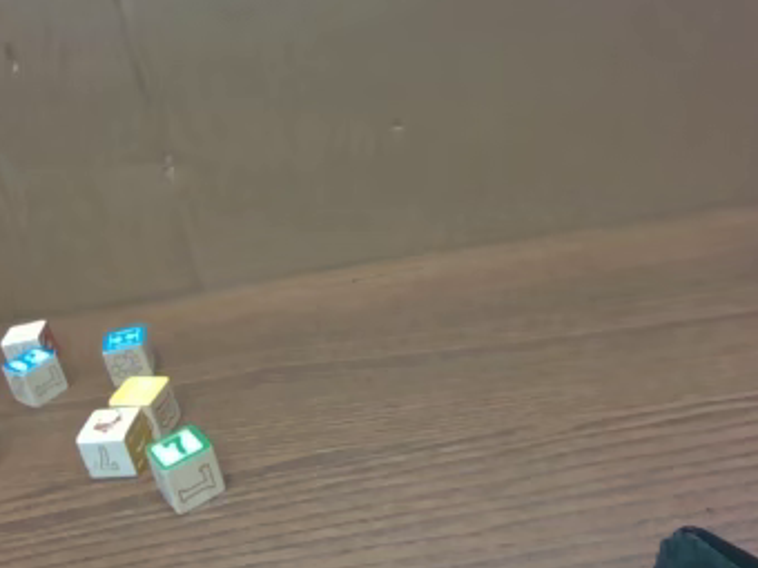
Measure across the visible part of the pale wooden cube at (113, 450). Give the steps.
True size ≈ 4.0 cm
Edge pixels: (113, 408), (113, 477)
Size in the image = 477 - 408 = 69 px
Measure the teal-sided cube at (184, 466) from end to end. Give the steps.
True size ≈ 3.8 cm
Edge pixels: (170, 438), (202, 502)
Size in the image = √((202 - 170)² + (502 - 438)²) = 72 px
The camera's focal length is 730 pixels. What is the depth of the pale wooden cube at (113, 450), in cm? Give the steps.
Depth = focal length · true size / size in the image = 730 · 4.0 / 69 = 42.3 cm
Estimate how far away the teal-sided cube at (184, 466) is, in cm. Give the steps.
Depth = focal length · true size / size in the image = 730 · 3.8 / 72 = 38.5 cm
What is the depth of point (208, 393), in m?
0.496
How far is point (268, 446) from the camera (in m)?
0.426
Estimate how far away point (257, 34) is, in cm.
55.7
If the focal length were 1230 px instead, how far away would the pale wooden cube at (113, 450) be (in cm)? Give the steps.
Depth = focal length · true size / size in the image = 1230 · 4.0 / 69 = 71.3 cm
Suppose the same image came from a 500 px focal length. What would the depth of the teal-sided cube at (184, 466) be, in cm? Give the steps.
Depth = focal length · true size / size in the image = 500 · 3.8 / 72 = 26.4 cm
